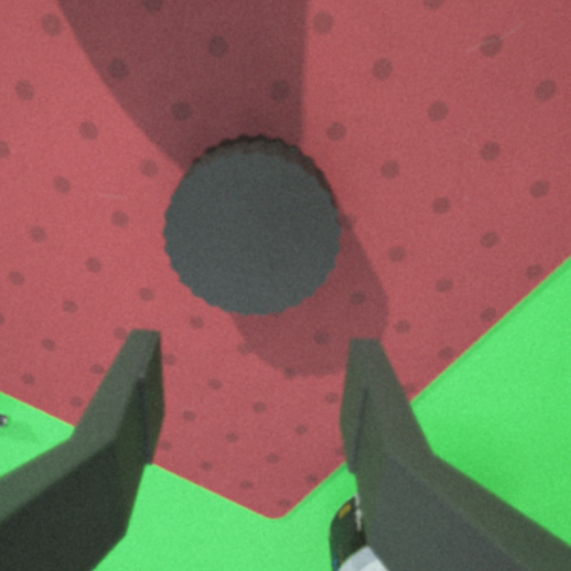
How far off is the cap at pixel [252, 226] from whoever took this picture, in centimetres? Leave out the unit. 14.6
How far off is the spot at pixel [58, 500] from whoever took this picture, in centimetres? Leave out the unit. 6.4
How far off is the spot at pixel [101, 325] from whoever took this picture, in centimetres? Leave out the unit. 19.1
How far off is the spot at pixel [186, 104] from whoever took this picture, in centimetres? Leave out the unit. 15.0
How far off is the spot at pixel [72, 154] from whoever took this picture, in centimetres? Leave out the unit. 15.7
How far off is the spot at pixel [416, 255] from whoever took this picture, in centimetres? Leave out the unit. 17.8
